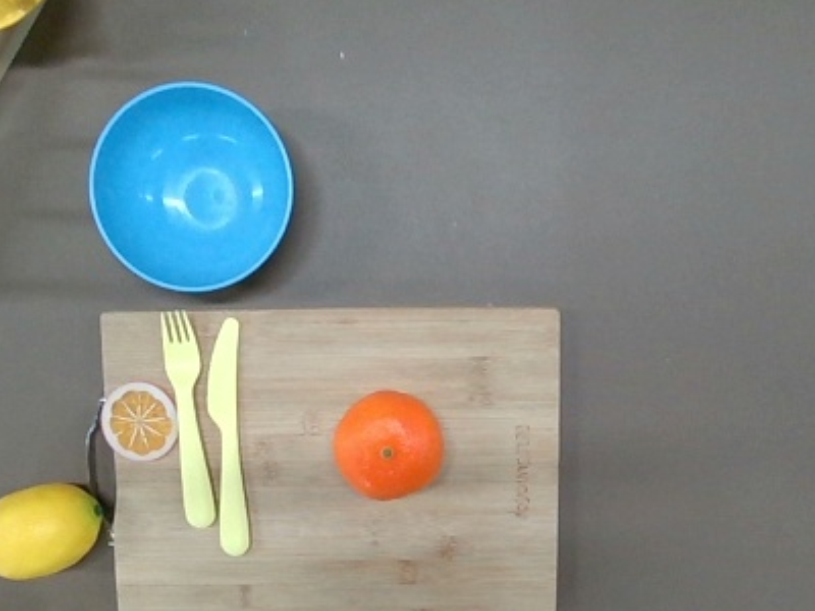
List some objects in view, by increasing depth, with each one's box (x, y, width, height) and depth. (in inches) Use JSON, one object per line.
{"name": "orange tangerine", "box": [332, 389, 112, 112], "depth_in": 20.2}
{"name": "blue bowl", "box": [90, 81, 203, 210], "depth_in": 21.7}
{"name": "yellow fork", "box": [161, 310, 55, 217], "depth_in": 22.1}
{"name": "yellow knife", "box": [206, 318, 45, 238], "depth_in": 22.2}
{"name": "orange tangerine", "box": [100, 381, 77, 81], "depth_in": 22.4}

